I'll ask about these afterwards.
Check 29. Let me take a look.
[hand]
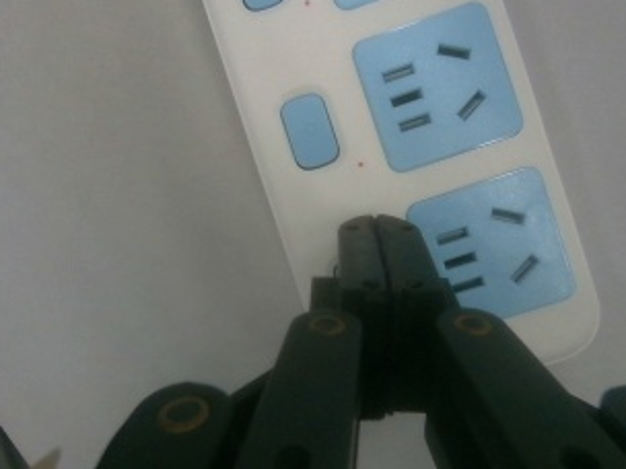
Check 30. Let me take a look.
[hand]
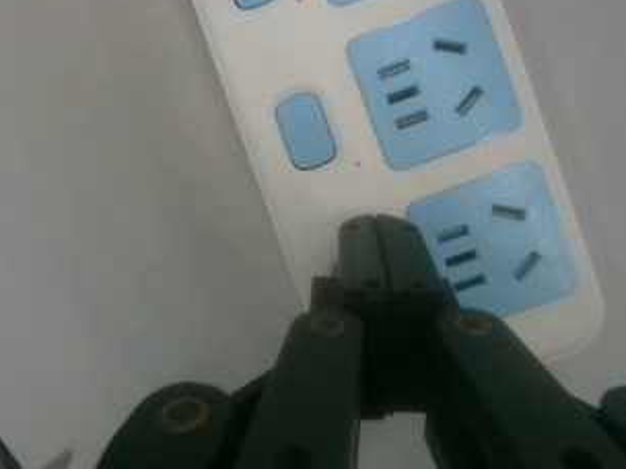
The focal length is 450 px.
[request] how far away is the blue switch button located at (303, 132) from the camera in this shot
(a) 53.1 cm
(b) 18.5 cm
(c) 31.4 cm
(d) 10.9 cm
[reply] d
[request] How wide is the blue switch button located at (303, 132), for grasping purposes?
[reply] 1.2 cm
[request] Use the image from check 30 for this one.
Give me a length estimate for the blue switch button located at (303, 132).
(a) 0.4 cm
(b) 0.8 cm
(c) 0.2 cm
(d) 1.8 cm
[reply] d
